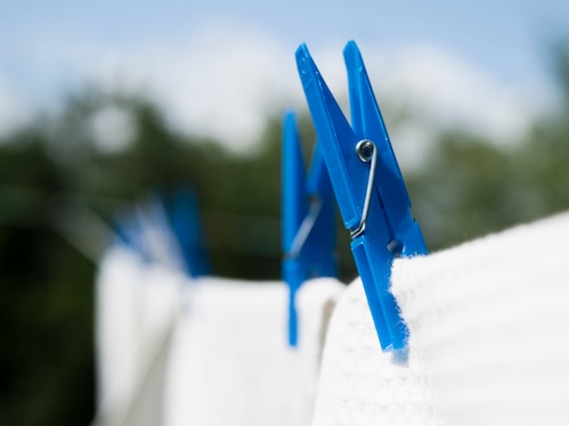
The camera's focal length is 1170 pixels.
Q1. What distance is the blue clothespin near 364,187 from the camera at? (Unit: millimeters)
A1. Somewhere near 268 millimeters.

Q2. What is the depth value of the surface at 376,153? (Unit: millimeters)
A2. The camera is 268 millimeters from the surface at 376,153.

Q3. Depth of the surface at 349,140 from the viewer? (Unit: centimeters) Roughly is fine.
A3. Close to 27 centimeters.

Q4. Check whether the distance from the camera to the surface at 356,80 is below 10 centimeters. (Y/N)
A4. N.

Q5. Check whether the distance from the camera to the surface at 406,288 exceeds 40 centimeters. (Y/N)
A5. N.

